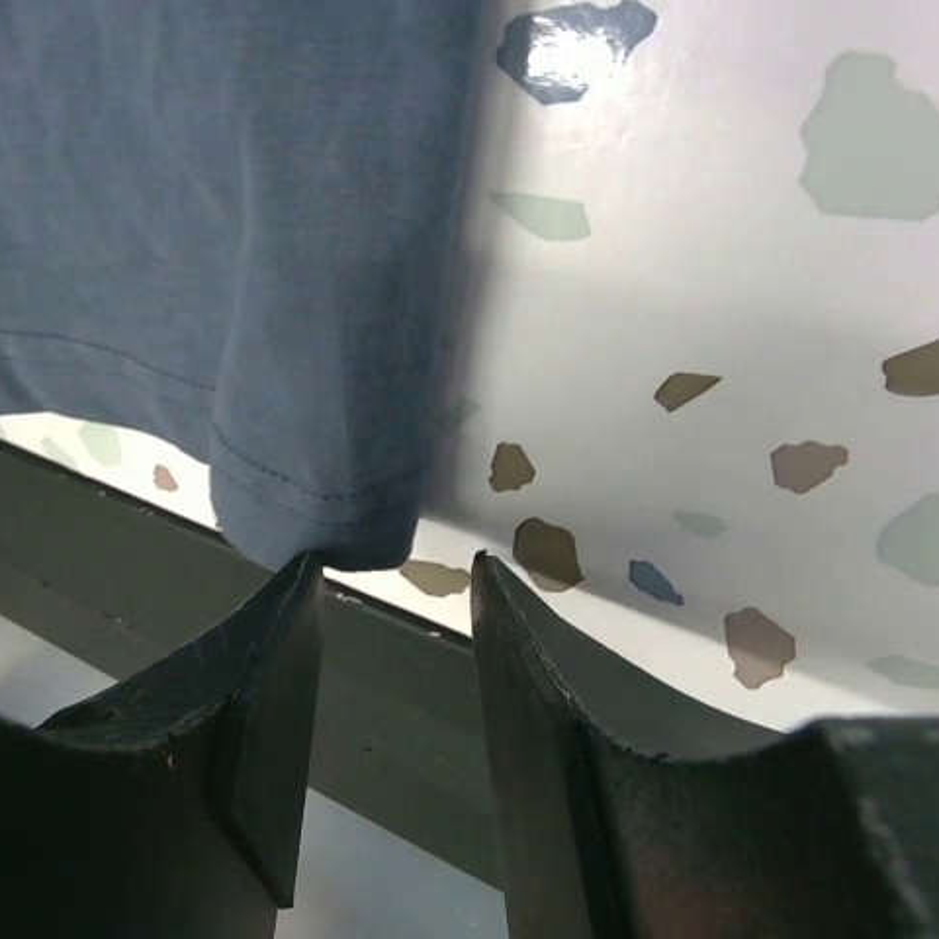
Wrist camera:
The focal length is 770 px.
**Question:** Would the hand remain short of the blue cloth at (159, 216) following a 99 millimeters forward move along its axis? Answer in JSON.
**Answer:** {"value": false}

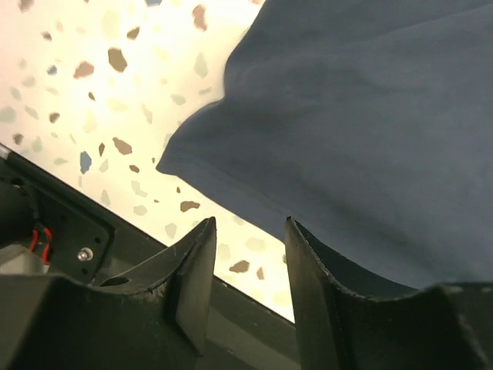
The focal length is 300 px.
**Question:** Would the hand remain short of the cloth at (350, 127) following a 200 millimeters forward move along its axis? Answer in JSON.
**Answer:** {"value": false}

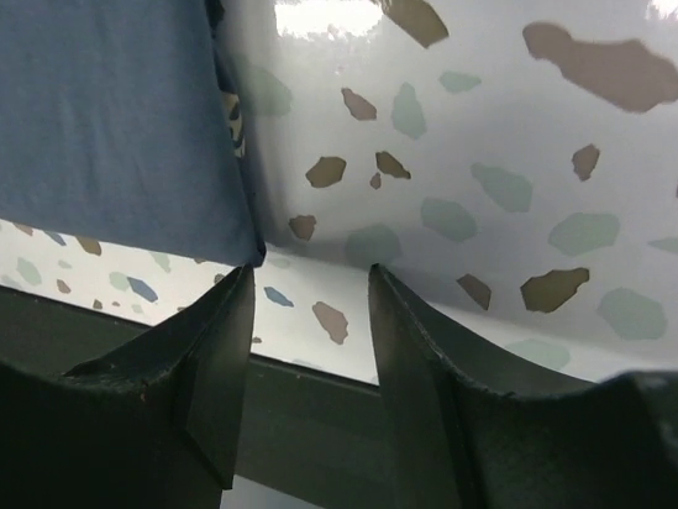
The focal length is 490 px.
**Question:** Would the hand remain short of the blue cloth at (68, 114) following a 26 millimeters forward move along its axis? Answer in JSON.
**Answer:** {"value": true}

